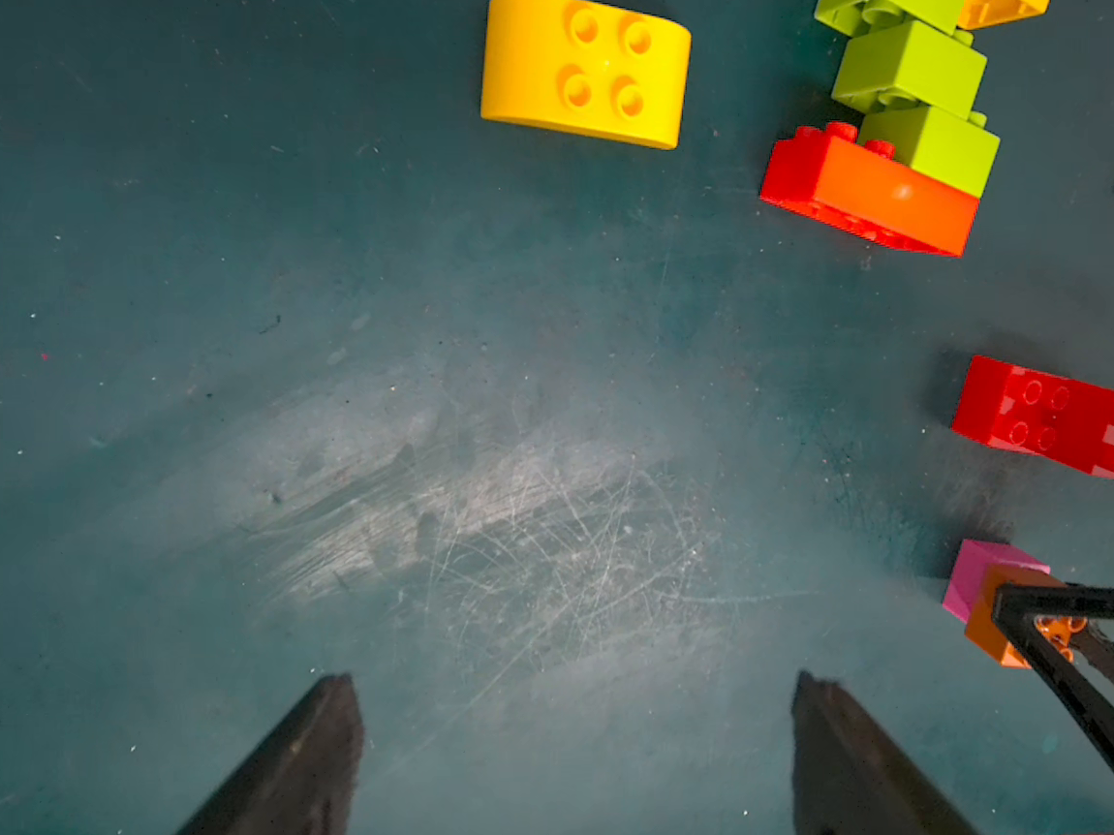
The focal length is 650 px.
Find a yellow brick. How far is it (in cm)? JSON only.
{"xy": [582, 66], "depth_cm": 18.4}
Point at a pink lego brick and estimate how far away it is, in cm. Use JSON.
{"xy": [982, 554], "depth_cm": 28.4}
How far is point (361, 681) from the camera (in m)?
0.223
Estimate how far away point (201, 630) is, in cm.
20.4
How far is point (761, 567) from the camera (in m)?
0.264
